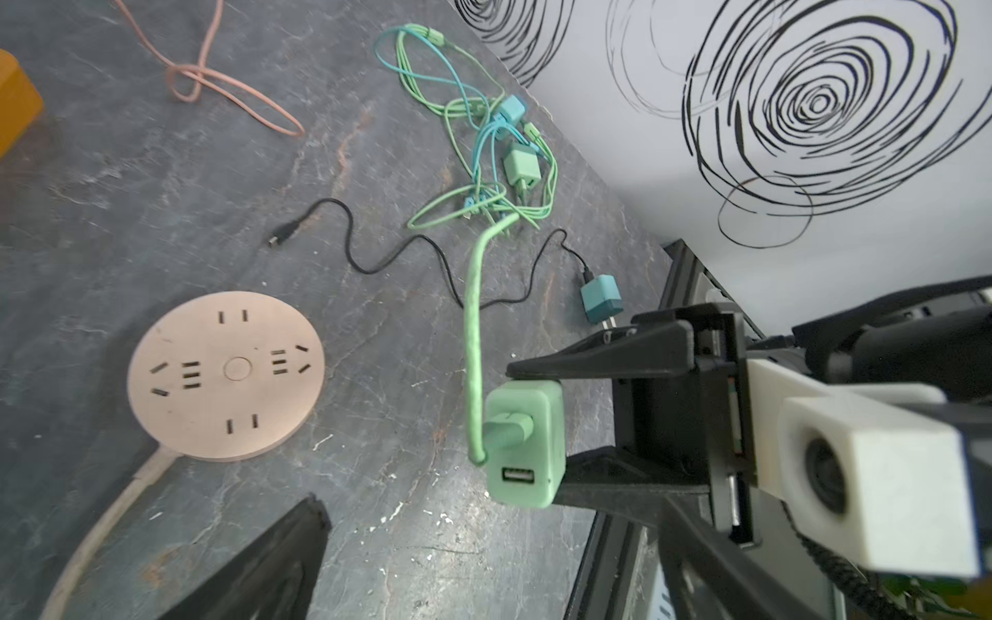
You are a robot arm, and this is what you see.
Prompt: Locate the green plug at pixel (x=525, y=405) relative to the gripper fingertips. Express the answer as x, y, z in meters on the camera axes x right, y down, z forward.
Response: 0.013, -0.020, 0.033

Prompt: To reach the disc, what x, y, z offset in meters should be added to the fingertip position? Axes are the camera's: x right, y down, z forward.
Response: -0.166, -0.017, 0.122

